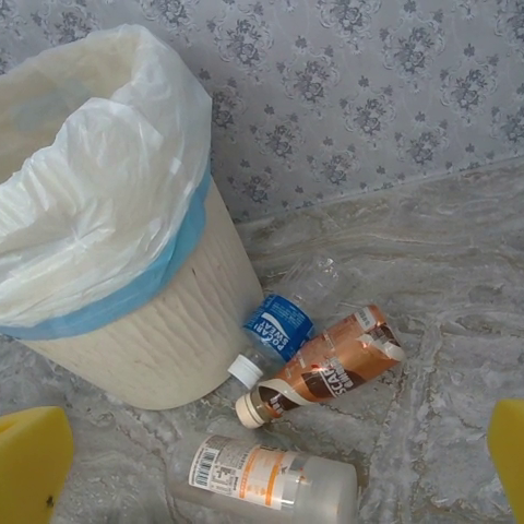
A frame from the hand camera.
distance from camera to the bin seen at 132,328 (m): 0.339
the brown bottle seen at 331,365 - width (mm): 52
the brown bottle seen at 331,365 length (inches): 6.4
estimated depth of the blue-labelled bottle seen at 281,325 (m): 0.412
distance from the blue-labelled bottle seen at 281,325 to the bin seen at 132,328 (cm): 14.0
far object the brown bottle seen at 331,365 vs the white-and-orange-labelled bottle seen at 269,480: brown bottle
